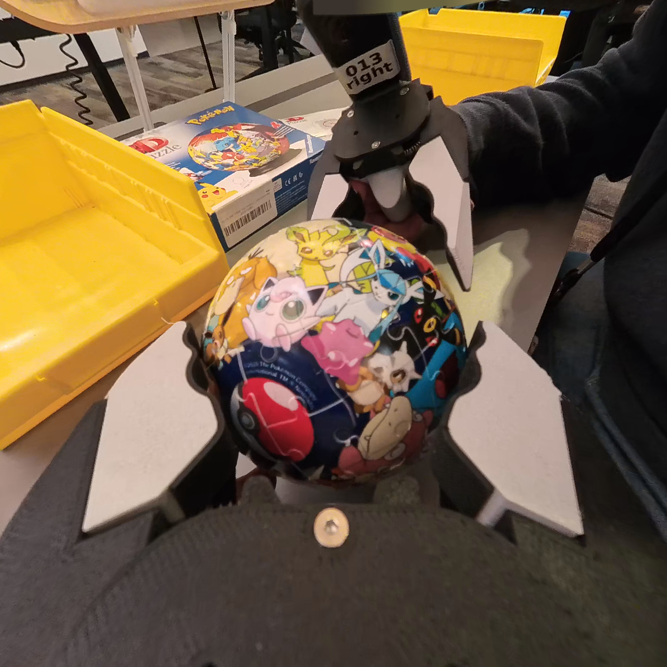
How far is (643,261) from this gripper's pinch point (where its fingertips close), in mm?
243

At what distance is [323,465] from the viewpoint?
3.85 inches

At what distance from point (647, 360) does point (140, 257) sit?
45.0cm

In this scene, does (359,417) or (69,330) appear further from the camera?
(69,330)

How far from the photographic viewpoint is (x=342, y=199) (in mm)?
205

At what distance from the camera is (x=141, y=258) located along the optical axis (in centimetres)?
29.8

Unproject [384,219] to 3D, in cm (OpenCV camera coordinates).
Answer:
(4.8, -10.7, 26.1)

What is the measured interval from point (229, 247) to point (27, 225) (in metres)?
0.251

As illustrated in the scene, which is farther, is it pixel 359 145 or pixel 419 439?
pixel 359 145

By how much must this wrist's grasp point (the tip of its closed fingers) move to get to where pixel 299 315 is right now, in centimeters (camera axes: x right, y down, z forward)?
(-1.1, 0.5, -5.1)

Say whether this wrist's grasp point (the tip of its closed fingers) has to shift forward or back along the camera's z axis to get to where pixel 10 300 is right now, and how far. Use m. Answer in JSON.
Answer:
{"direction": "forward", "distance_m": 0.122}

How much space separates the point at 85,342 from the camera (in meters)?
0.178

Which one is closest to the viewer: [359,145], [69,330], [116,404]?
[116,404]

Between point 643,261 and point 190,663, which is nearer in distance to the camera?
point 190,663

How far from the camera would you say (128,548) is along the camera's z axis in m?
0.050

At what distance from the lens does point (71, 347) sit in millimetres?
175

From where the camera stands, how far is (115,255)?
0.989ft

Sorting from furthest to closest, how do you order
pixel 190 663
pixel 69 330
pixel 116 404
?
pixel 69 330 > pixel 116 404 > pixel 190 663

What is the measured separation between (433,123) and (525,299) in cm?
17.3

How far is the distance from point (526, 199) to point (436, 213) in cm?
26.7

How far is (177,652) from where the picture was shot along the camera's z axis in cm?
3.7

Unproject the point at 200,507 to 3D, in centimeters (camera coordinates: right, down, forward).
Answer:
(-3.2, 4.1, 6.7)

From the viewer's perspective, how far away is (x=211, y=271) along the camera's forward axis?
0.746 ft

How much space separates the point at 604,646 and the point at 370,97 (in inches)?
10.91

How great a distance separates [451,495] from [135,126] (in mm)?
726

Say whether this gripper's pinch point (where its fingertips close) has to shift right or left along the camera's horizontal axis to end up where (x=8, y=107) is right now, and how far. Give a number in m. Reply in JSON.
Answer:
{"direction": "left", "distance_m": 0.325}

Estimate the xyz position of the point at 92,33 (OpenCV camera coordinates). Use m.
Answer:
(-2.602, -3.236, 3.022)
